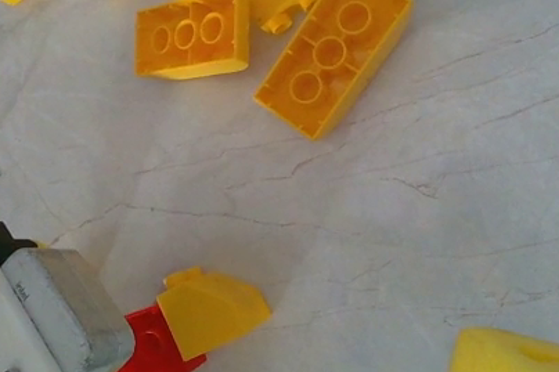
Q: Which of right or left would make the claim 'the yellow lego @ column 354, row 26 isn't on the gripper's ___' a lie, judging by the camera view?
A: right
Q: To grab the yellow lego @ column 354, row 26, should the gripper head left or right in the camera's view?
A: right
